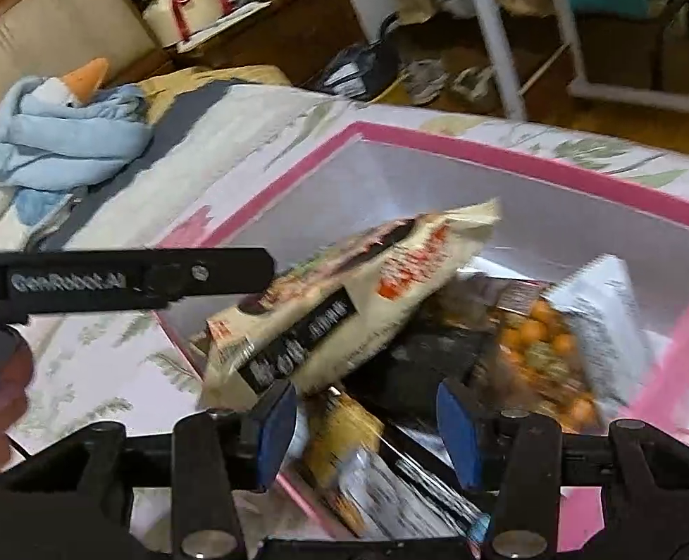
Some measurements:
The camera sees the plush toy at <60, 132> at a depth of 838 mm.
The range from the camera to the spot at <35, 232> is 833 mm.
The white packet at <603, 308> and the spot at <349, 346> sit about 124 mm from each other.
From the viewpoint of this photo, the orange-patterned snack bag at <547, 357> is 271 mm away.
